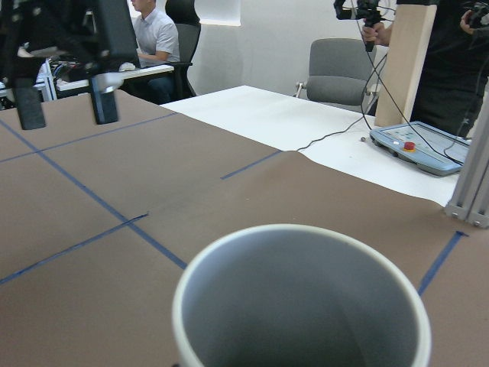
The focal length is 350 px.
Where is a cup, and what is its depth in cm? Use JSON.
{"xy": [276, 294], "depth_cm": 16.4}
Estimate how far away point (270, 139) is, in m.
1.156
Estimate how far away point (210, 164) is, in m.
0.767
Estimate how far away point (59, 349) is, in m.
0.371
